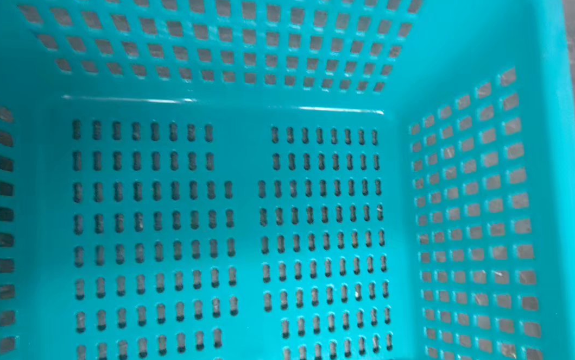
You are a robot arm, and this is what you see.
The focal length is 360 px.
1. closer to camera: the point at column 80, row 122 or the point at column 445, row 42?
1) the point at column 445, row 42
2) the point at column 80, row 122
1
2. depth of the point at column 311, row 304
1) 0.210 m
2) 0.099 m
1
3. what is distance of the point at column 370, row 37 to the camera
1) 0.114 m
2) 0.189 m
2
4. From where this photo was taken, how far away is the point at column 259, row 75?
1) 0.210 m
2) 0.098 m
1
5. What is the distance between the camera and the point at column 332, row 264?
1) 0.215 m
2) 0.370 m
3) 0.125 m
1
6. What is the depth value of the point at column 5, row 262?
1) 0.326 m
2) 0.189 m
2
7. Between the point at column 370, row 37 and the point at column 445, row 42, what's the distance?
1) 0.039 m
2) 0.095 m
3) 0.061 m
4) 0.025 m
1
